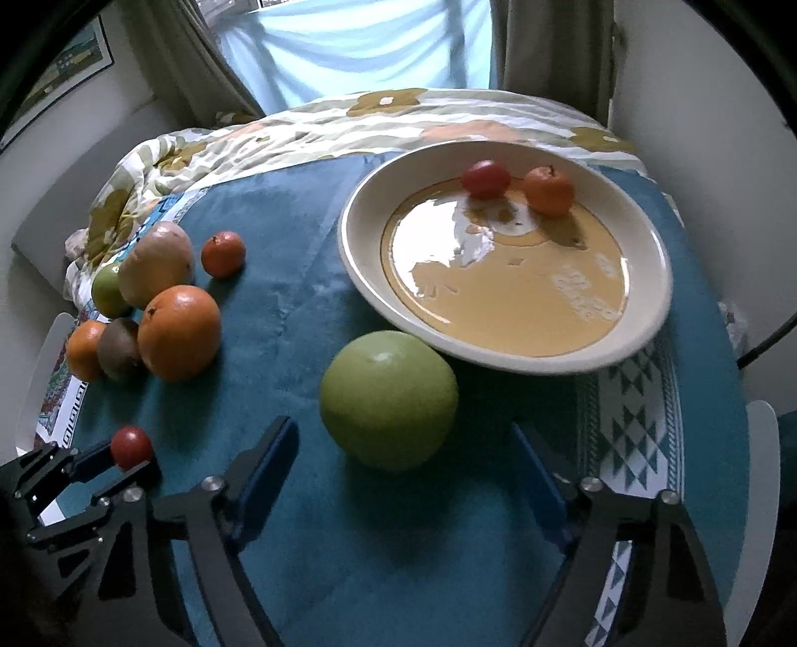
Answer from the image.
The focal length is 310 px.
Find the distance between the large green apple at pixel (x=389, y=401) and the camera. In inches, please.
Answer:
It's 3.7 in away.
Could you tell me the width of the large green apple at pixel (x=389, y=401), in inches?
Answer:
About 1.9 in across.
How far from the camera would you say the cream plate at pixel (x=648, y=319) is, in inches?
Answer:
The camera is 4.3 in from the cream plate at pixel (x=648, y=319).
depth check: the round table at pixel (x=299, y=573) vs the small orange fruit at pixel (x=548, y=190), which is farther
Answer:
The more distant is the small orange fruit.
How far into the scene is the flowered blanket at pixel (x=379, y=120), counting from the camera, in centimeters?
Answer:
That's 75.4 cm.
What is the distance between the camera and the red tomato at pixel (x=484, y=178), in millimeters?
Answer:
About 186 mm from the camera.
